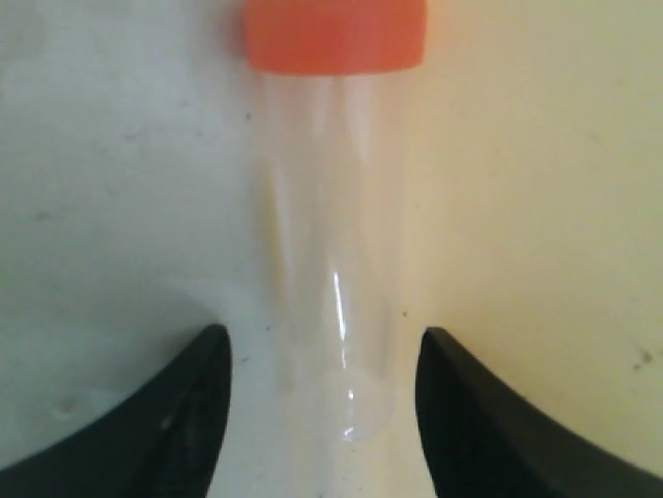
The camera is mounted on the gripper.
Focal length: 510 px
how far ahead along the gripper direction is the orange-capped tube at x=333, y=259
1.0 centimetres
Is the robot's tool lined up with the orange-capped tube at x=333, y=259, allowing 4 centimetres of error? Write 1 for yes and 0 for no.
1
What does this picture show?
A clear tube with an orange-red cap lies on a pale, speckled surface, with the two dark fingers of a gripper on either side of its lower end.
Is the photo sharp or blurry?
Rather blurry
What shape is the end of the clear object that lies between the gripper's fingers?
It is rounded.
